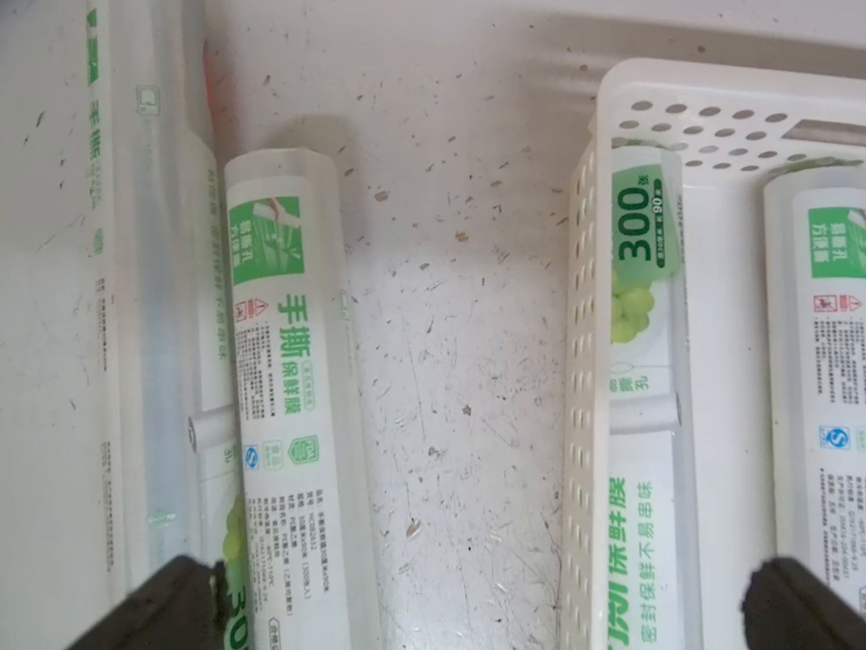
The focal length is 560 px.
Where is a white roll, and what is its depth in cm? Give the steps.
Location: (313, 558)
Edge pixels: (244, 467), (364, 457)
Span in pixels = sqrt((364 - 244)**2 + (467 - 457)**2) = 120 px
Physical span ~ 4.6 cm
Depth = focal length * physical span / span in pixels = 560 * 4.6 / 120 = 21.5 cm
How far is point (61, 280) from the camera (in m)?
0.260
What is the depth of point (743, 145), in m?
0.257
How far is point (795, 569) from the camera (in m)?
0.089
